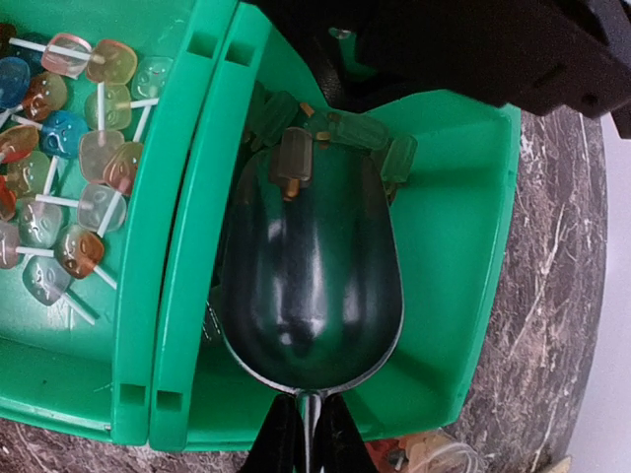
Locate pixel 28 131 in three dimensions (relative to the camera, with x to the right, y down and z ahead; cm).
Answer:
(-11.8, -4.5, 10.4)

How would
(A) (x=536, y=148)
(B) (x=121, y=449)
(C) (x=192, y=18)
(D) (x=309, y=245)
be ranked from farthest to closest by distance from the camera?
(A) (x=536, y=148)
(B) (x=121, y=449)
(D) (x=309, y=245)
(C) (x=192, y=18)

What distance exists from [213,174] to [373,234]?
0.060m

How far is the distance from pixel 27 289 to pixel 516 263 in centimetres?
33.2

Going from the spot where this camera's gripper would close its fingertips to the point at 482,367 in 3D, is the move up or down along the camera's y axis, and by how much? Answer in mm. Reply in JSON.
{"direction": "down", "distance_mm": 58}

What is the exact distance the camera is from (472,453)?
18.6 centimetres

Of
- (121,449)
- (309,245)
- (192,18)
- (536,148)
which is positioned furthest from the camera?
(536,148)

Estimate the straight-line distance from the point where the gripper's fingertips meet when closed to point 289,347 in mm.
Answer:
21

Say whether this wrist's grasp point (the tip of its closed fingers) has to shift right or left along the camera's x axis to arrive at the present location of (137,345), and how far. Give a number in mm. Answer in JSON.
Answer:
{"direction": "left", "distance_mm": 41}

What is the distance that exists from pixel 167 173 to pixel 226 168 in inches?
0.54

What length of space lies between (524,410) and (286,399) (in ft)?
1.192

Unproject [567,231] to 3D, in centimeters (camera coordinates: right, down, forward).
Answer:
(27.9, -0.6, 28.7)

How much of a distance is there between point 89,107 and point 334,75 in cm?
10.4

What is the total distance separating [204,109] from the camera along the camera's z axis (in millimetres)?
72

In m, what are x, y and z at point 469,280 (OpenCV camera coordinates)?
(0.067, 0.018, 0.127)

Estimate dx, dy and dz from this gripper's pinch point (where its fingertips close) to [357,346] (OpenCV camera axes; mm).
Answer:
(14, -20, 0)

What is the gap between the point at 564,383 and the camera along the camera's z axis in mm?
339

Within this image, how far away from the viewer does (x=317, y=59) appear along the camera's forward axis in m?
0.085

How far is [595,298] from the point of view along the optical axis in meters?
0.350

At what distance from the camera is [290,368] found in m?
0.090

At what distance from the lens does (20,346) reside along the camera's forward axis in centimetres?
11.4

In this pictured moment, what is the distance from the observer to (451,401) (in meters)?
0.123

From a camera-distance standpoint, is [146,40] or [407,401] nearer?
[146,40]

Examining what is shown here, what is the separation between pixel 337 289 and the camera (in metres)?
0.104

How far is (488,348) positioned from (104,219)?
0.933 feet

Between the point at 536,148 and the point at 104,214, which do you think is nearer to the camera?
the point at 104,214
